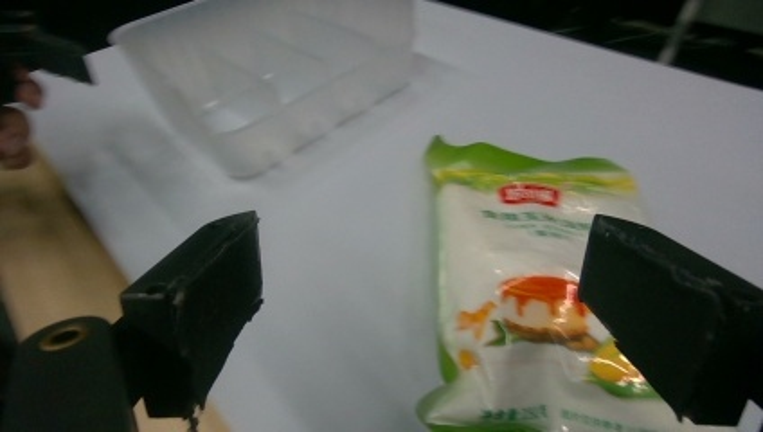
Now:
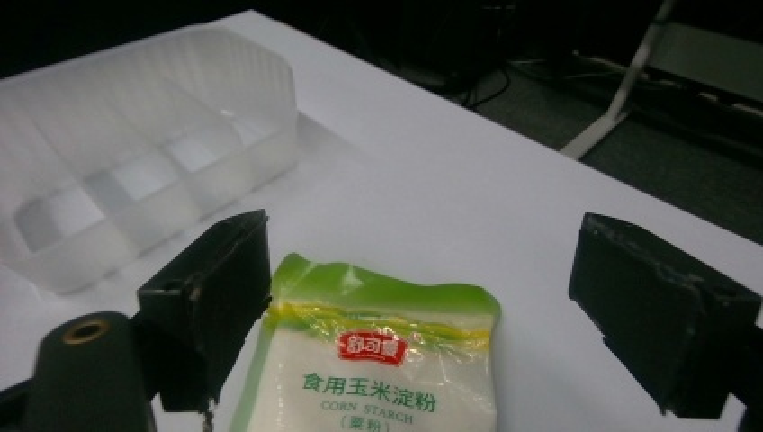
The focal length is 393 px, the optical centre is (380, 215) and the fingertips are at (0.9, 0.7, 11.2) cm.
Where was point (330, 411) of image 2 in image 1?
[513, 228]
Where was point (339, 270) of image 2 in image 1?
[480, 149]
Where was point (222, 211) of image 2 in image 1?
[354, 119]
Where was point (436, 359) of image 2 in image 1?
[589, 198]
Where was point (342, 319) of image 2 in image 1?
[497, 178]
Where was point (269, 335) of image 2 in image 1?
[438, 189]
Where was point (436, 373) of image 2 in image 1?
[591, 209]
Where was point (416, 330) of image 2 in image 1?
[566, 180]
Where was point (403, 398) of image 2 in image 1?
[569, 225]
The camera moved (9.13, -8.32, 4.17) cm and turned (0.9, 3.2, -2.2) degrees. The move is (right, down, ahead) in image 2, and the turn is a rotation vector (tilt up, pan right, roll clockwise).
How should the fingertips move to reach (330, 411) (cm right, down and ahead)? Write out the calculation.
In image 1: (513, 228)
Lens distortion: small
Corrected for the turn = (513, 228) rotated by (-0.9, -3.2, 2.2) degrees = (488, 239)
Disparity in y = 239 − 411 = -172 px
Pixels from centre = 239 − 215 = 24 px
Depth = (focal length × move down − pixels from centre × move ahead) ÷ disparity = (393 × (-8.32) − 24 × 4.17) ÷ (-172) = (-3269.76 − 100.08) ÷ (-172) = -3369.84 ÷ (-172) = 19.6 cm
Right of the camera = (x − centre x) × depth ÷ focal length = (330 − 380) × 19.6 ÷ 393 = -2.5 cm
Down from the camera = (y − centre y) × depth ÷ focal length = (411 − 215) × 19.6 ÷ 393 = 9.8 cm
Offset = (right, down, depth) − fingertips = (-2.5, 9.8, 19.6) − (0.9, 0.7, 11.2) = (-3.4, 9.1, 8.4) cm
Would closing now pinch that exact spot? no
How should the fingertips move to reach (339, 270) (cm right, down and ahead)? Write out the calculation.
In image 1: (480, 149)
Lens distortion: small
Corrected for the turn = (480, 149) rotated by (-0.9, -3.2, 2.2) degrees = (459, 160)
Disparity in x = 459 − 339 = 120 px
Pixels from centre = 459 − 380 = 79 px
Depth = (focal length × move right − pixels from centre × move ahead) ÷ disparity = (393 × 9.13 − 79 × 4.17) ÷ 120 = (3588.09 − 329.43) ÷ 120 = 3258.66 ÷ 120 = 27.2 cm
Right of the camera = (x − centre x) × depth ÷ focal length = (339 − 380) × 27.2 ÷ 393 = -2.8 cm
Down from the camera = (y − centre y) × depth ÷ focal length = (270 − 215) × 27.2 ÷ 393 = 3.8 cm
Offset = (right, down, depth) − fingertips = (-2.8, 3.8, 27.2) − (0.9, 0.7, 11.2) = (-3.7, 3.1, 16.0) cm
Would closing now pinch that exact spot? no
